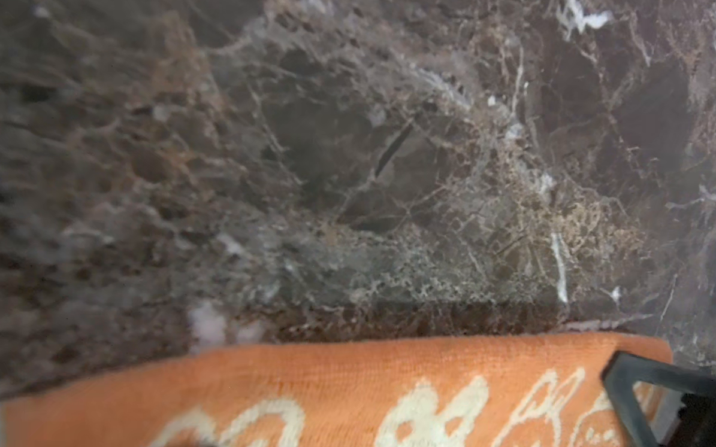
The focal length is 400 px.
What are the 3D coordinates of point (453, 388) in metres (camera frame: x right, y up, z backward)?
(0.032, -0.050, -0.126)

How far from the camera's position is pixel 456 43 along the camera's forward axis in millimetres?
113

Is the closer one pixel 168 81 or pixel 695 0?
pixel 168 81

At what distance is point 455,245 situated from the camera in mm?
126

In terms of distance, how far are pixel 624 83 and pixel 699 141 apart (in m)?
0.085

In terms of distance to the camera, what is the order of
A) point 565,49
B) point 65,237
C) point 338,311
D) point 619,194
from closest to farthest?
point 65,237, point 338,311, point 565,49, point 619,194

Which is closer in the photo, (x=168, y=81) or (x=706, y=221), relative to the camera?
(x=168, y=81)

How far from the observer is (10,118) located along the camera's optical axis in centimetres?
7.6

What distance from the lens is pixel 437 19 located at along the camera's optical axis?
109 mm

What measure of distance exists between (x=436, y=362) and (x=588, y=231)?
0.298ft

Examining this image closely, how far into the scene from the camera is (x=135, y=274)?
3.47 inches

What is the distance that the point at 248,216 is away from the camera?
0.315ft

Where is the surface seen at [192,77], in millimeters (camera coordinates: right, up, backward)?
(-32, 27, -87)

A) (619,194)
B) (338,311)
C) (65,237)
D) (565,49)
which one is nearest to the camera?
(65,237)

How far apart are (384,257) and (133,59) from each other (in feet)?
0.226

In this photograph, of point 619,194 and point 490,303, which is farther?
point 619,194

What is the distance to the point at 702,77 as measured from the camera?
0.183 metres

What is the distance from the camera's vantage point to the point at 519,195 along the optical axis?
13.5 cm

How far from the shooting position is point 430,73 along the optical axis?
111mm

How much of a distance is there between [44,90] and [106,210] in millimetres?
21

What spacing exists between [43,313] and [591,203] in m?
0.173

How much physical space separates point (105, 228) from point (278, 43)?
0.161 feet

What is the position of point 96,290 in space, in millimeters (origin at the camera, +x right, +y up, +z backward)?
(-49, -12, -85)
